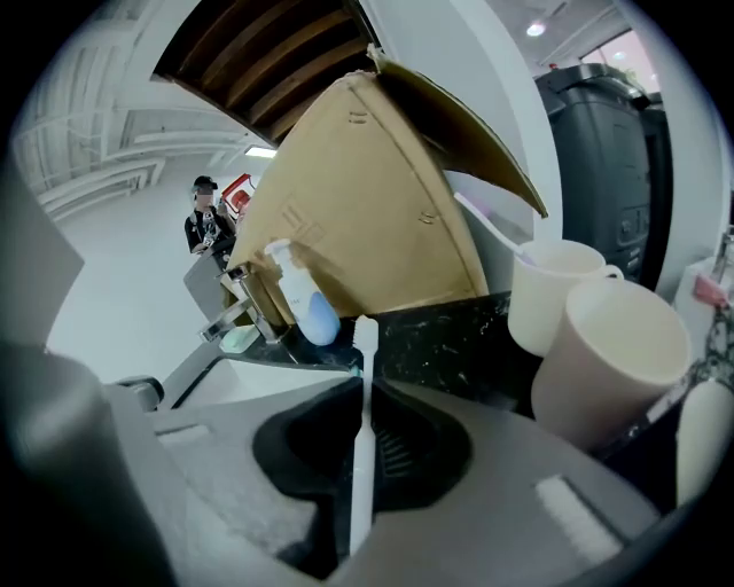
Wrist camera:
From the lens, the cardboard box @ x=367, y=205 is about 7.1 inches away.
The surface at x=236, y=357 is farther from the camera than the surface at x=396, y=193 by 6.6 inches.
The surface at x=420, y=358 has a depth from the camera of 7.4 inches.
In this image, the depth of the surface at x=335, y=315 is roughly 10.3 inches.
